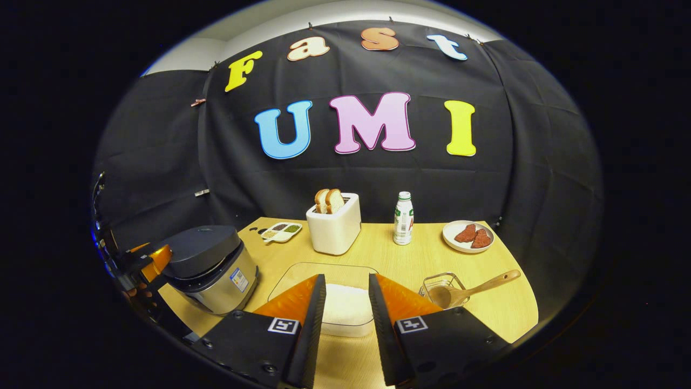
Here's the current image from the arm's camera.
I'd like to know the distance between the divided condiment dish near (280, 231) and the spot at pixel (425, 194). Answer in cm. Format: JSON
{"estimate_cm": 67.9}
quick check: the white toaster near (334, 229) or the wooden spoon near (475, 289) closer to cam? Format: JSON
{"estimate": "wooden spoon"}
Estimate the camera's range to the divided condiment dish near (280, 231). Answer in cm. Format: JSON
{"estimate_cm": 69.0}
